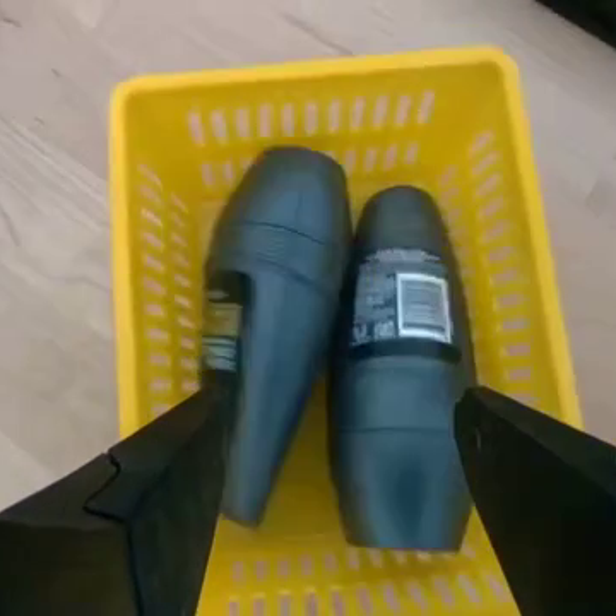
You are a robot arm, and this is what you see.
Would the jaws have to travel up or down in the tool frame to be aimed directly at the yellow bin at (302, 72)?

Up.

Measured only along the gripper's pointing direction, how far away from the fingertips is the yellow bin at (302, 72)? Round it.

About 7 centimetres.

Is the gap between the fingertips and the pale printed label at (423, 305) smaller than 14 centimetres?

yes

